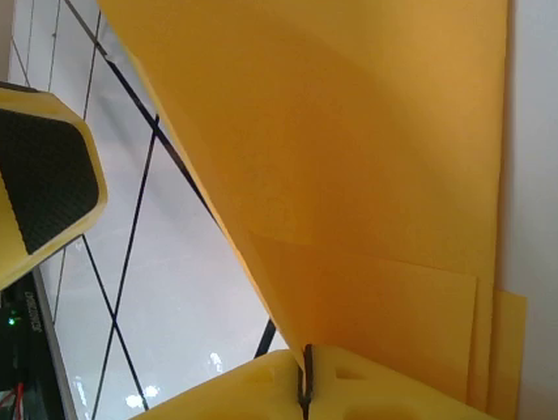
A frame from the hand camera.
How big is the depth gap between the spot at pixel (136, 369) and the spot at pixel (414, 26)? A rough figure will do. That's about 14 cm.
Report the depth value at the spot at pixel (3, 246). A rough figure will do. About 10 cm from the camera.
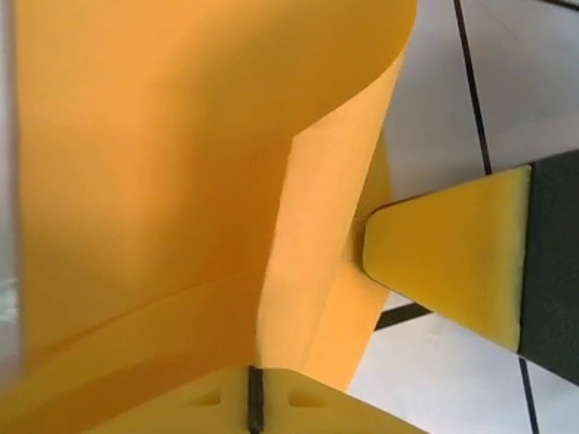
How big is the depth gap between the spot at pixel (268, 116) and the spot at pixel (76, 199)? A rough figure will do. That's about 3 cm.
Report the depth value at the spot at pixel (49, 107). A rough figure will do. About 10 cm from the camera.
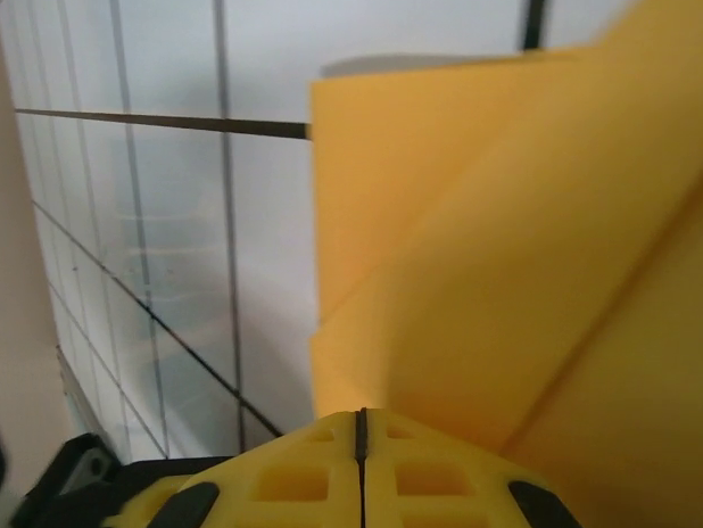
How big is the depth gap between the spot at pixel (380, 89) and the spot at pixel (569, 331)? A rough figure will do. That's about 2 cm.
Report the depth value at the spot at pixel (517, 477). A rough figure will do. About 6 cm from the camera.
